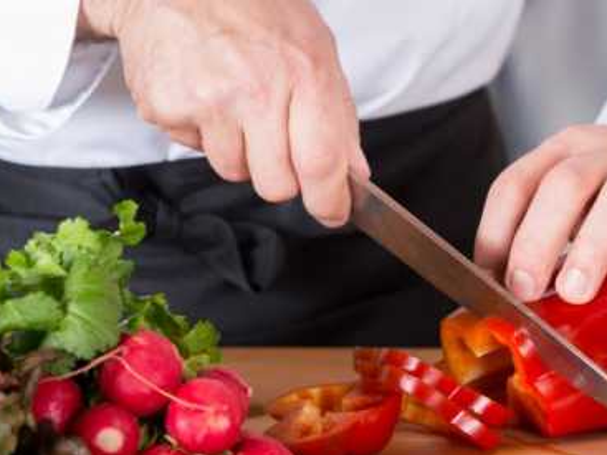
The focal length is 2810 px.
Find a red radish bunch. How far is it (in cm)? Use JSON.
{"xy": [161, 404], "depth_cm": 105.4}
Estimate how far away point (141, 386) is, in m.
1.043
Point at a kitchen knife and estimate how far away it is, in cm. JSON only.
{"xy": [482, 293], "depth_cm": 115.1}
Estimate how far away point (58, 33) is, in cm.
115.4
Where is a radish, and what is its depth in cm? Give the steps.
Position in the image: (141, 373)
Edge pixels: (118, 404), (167, 340)
Apparent size = √((167 − 118)² + (404 − 340)²) = 81 px
True size ≈ 3.0 cm
Distance = focal length × true size / apparent size = 2810 × 3.0 / 81 = 104.1 cm
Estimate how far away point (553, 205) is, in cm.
116.4
